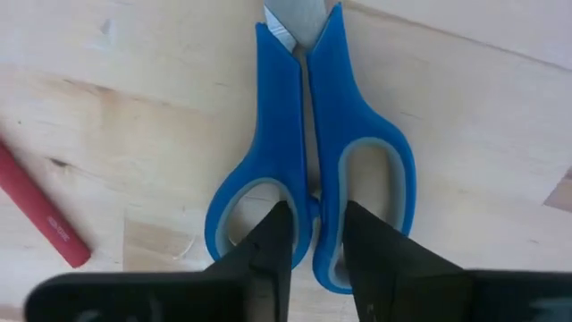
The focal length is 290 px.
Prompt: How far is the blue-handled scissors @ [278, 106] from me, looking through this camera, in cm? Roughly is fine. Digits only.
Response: 8

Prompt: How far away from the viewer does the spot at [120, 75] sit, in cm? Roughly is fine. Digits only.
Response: 9

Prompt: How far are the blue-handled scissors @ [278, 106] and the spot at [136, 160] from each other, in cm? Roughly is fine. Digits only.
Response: 5

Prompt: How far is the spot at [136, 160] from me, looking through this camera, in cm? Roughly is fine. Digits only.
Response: 10

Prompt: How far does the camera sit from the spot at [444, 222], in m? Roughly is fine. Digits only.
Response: 0.11

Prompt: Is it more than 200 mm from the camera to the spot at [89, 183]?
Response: no

